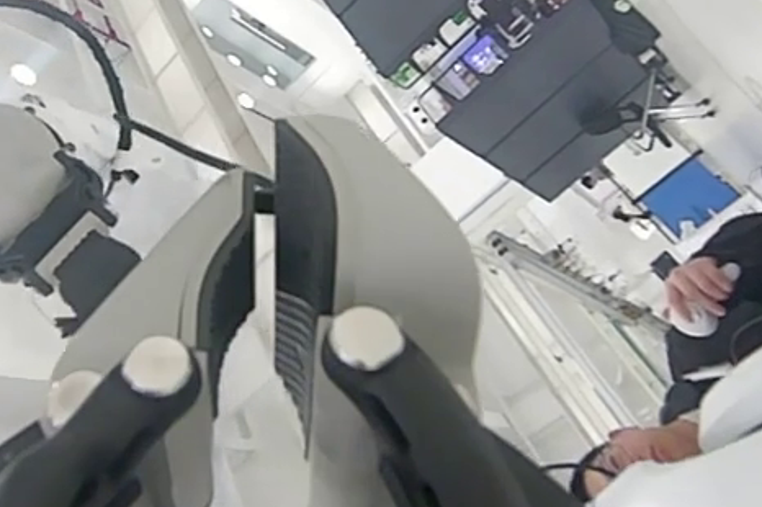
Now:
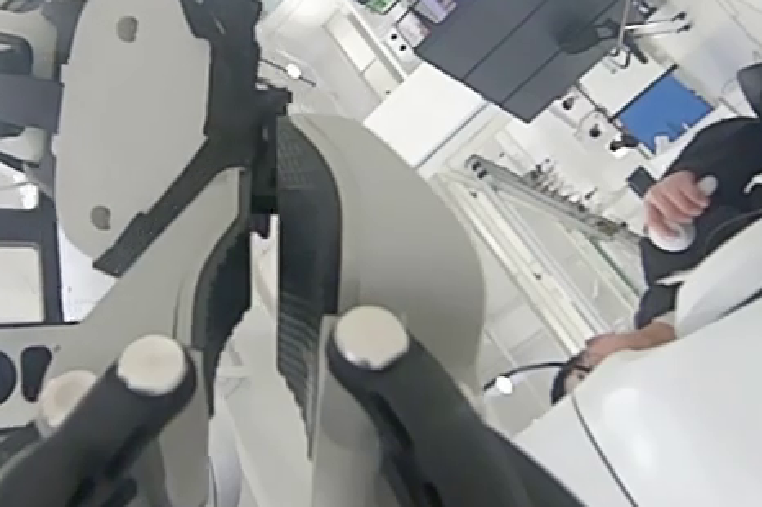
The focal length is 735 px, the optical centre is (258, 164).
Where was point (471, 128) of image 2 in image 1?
[492, 204]
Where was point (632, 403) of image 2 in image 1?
out of view
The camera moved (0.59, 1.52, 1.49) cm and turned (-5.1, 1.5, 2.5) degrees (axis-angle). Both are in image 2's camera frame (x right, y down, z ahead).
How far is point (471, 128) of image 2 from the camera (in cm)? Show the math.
Same point in image 1: (492, 204)
Lens distortion: small
Corrected for the turn = (492, 204) rotated by (5.1, -1.5, -2.5) degrees = (471, 129)
Disparity in y = 129 - 128 = 1 px, too small to triangulate
Depth by eye ≈ 633.5 cm
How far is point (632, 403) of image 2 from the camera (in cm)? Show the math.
Same point in image 1: out of view, so can't triangulate
Depth by eye ≈ 38.0 cm
